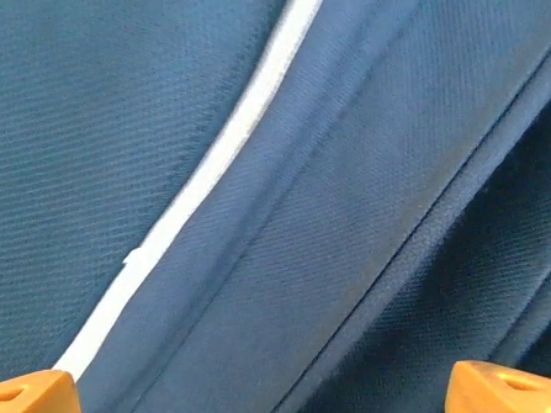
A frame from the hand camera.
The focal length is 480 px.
Input: How far is the spot at pixel (218, 154) from me, looking through this camera?
[a] 2.5 inches [b] 8.3 inches [c] 1.4 inches [d] 4.6 inches
Output: d
Input: Looking at this photo, what's the depth of the spot at pixel (74, 297)?
[a] 2.3 inches [b] 1.6 inches [c] 4.8 inches [d] 3.4 inches
Output: c
Input: Is the spot at pixel (64, 335) nearer than 3 inches to the camera or not?
[a] Yes [b] No
Output: b
